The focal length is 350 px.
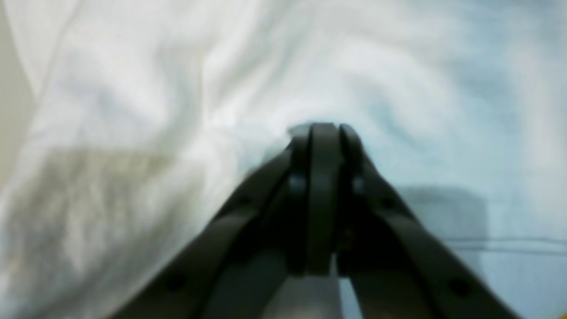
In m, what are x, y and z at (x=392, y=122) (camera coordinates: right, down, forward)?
(0.039, -0.013, 0.122)

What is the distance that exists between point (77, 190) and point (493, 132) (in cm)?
14.1

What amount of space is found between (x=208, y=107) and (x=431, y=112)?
78 millimetres

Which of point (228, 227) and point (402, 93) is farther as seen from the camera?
point (402, 93)

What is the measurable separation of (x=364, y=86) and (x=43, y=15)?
108 millimetres

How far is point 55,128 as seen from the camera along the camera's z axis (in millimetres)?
120

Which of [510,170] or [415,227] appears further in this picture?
[510,170]

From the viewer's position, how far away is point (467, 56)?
12.2 cm

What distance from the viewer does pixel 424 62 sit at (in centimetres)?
12.2

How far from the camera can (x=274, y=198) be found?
0.091 metres

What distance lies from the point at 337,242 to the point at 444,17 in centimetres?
8.9

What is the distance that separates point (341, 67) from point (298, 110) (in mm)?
22

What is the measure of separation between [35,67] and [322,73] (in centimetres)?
9.4

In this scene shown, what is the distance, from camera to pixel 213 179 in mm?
119

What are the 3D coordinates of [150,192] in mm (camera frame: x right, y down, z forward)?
(-42, 11, 118)

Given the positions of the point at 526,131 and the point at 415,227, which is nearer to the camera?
the point at 415,227

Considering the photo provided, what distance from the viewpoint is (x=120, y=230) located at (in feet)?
0.382

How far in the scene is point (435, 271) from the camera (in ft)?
0.206

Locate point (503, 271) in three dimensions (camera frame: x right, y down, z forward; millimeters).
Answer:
(82, 42, 122)

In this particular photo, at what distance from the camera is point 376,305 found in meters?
0.084

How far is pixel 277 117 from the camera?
12.2 cm
